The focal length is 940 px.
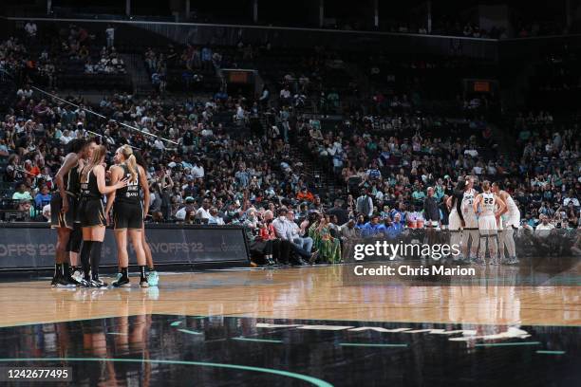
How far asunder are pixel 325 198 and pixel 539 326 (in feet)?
79.7

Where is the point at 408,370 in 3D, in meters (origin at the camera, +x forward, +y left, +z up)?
(5.51, -0.69, -1.04)

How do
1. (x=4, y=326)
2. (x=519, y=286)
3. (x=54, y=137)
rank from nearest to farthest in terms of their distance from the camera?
(x=4, y=326) < (x=519, y=286) < (x=54, y=137)

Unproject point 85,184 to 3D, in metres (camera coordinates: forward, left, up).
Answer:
(13.09, 2.85, 0.13)

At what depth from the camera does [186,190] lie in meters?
25.7

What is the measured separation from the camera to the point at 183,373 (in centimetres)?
544

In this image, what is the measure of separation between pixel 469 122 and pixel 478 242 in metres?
24.8

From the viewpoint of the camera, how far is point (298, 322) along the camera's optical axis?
27.0 ft

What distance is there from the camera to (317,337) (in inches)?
282

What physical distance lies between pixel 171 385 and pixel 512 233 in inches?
580

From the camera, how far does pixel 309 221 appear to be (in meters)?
25.0

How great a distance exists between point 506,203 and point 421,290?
967 centimetres

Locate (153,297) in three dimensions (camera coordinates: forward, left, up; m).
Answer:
(11.41, 1.67, -1.26)

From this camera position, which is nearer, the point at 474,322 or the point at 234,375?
the point at 234,375

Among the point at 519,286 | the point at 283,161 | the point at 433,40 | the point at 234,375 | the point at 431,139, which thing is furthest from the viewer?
the point at 433,40

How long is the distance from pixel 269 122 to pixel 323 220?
1176cm

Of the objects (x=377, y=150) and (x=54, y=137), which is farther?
(x=377, y=150)

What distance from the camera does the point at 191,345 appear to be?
6.68 meters

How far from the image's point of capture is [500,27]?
157 feet

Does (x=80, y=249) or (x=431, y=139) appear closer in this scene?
(x=80, y=249)

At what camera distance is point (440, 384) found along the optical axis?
502 cm

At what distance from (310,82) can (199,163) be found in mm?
13123

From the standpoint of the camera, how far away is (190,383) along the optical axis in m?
5.09
